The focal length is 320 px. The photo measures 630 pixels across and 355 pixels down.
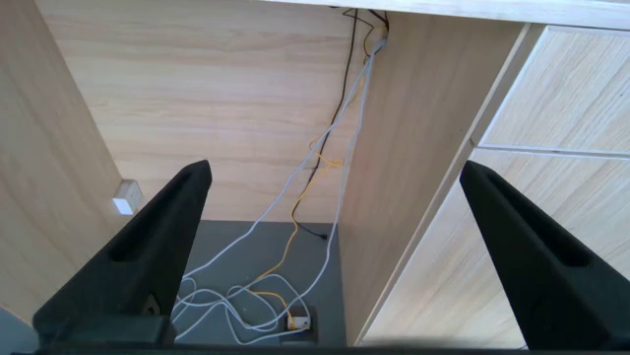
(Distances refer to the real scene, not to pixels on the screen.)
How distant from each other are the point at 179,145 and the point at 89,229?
12.92 inches

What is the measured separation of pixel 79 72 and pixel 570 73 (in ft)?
3.252

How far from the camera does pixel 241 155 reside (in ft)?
3.362

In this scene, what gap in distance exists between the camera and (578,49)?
0.866 feet

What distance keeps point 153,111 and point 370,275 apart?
0.715 metres

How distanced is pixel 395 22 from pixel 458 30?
0.282 metres

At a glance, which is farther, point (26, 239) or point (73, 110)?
point (73, 110)

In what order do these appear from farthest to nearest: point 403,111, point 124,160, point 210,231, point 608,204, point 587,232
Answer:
point 210,231 > point 124,160 > point 403,111 > point 587,232 > point 608,204

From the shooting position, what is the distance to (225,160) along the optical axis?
103.9 cm

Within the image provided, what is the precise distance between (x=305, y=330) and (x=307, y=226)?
36.2 centimetres

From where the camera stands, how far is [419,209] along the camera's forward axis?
0.484 metres

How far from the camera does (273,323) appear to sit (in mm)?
1039

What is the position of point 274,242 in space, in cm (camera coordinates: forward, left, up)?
(119.8, 15.1, -19.3)

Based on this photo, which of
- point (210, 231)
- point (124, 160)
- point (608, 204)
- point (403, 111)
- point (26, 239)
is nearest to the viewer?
point (608, 204)

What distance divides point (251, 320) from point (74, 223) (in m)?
0.557

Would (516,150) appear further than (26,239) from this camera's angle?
No

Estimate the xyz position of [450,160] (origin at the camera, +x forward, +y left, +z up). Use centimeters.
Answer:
(39.8, -15.8, 3.3)

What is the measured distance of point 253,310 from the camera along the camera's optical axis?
1.060 meters

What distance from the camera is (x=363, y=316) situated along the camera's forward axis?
0.819 metres

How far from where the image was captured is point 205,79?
845mm

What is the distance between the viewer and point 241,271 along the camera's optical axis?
44.37 inches

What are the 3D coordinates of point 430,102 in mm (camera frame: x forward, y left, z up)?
(476, -162, 122)

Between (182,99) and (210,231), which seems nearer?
(182,99)
